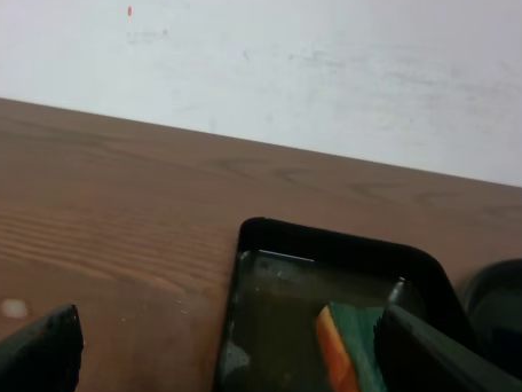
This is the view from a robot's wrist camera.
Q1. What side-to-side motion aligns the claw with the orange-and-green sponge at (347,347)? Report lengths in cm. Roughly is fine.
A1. right: 8

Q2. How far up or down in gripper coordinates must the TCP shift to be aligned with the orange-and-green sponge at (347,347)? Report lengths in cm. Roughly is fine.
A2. down: 14

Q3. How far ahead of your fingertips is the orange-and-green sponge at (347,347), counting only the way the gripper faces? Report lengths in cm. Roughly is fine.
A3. 11

